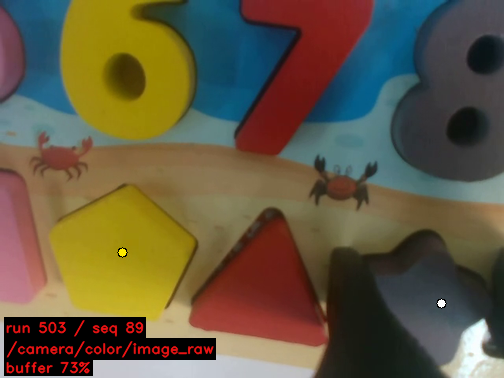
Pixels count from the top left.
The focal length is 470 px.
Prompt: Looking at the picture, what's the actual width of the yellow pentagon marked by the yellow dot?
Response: I'd say 3.4 centimeters.

